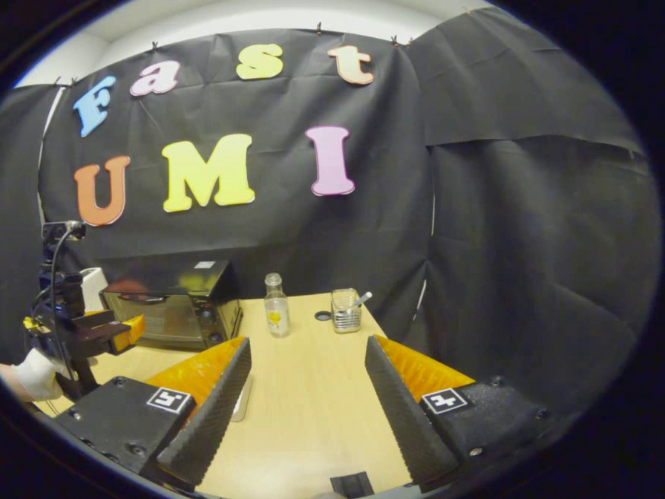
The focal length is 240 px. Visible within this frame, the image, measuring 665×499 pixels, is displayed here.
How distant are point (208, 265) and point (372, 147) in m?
0.750

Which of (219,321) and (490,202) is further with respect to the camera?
(490,202)

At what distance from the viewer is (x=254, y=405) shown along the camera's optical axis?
339 millimetres

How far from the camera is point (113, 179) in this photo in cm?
61.6

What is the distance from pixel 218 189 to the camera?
772 millimetres

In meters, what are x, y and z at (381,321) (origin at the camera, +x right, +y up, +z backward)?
(0.235, -0.373, -1.044)

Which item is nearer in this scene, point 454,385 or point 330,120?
point 454,385

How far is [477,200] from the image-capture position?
2.251ft

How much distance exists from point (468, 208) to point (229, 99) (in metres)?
1.001

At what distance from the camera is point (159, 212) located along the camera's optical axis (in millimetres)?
717

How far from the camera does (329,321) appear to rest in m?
0.654

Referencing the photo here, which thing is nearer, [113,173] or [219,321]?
[219,321]

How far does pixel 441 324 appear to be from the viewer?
90.1cm

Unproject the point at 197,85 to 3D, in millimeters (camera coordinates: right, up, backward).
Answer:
(-519, 774, -625)

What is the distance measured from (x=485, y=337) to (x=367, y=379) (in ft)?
1.754

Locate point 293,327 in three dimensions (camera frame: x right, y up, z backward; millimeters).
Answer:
(-105, -247, -628)

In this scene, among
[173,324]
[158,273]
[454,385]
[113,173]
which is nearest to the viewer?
[454,385]

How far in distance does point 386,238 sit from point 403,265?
0.157 metres

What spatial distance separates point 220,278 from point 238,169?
1.612 ft

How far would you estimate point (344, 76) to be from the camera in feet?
2.404

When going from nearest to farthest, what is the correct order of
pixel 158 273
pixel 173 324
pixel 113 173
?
pixel 173 324 → pixel 158 273 → pixel 113 173

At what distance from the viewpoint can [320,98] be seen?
2.472 feet

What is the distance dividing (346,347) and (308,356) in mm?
97
